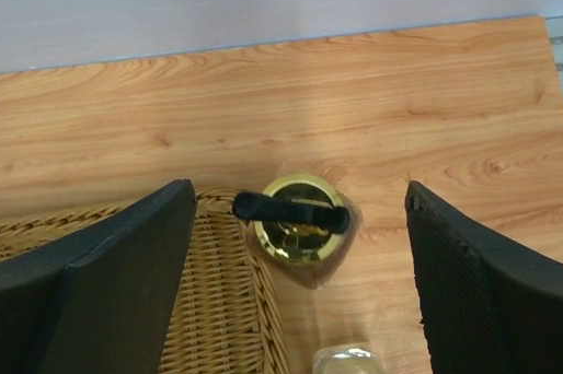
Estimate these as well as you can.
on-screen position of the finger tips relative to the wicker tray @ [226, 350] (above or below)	Above
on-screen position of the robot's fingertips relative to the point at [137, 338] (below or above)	Above
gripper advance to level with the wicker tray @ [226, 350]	3.3 cm
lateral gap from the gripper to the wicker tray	Left: 6.9 cm
